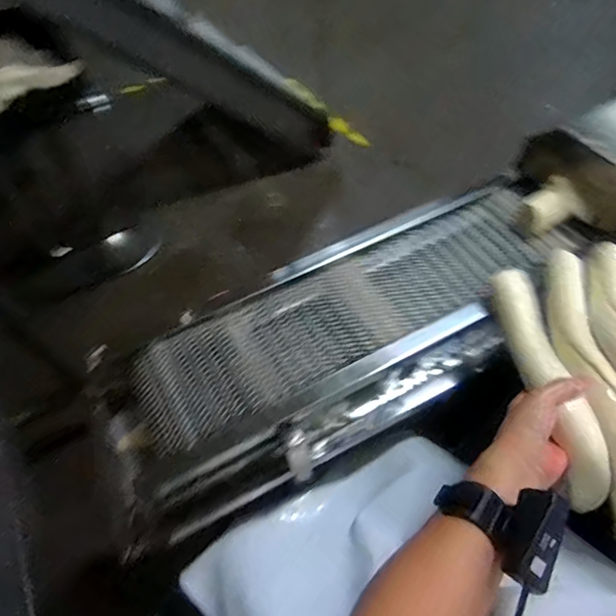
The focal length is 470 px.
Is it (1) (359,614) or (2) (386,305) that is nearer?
(1) (359,614)

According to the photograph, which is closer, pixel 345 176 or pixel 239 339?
pixel 239 339

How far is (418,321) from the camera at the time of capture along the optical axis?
63.5cm

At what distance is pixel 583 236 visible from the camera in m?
0.685

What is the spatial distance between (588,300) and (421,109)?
154.1 cm

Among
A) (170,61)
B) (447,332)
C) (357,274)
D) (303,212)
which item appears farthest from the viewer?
(303,212)

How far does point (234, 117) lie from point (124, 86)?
0.389 metres

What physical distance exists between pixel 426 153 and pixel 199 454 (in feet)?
6.124

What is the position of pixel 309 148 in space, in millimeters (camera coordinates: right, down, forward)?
(8, -664, 1967)

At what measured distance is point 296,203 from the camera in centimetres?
201.1

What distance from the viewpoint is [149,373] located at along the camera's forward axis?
608 mm

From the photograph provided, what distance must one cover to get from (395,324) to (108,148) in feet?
4.642

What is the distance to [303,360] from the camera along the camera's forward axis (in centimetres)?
61.4

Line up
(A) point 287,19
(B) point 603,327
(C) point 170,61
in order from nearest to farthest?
(B) point 603,327, (C) point 170,61, (A) point 287,19

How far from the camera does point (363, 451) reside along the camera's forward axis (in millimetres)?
724

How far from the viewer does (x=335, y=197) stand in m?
2.018

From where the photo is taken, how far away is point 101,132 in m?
1.618

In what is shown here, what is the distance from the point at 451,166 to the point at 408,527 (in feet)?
5.759

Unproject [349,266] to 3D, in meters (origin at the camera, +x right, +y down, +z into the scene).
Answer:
(0.062, -0.062, 0.703)

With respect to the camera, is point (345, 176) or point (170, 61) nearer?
point (170, 61)

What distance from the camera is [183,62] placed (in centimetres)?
158.8

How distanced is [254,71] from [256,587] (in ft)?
5.429

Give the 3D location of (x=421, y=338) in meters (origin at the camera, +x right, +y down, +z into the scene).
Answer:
(0.148, 0.040, 0.618)
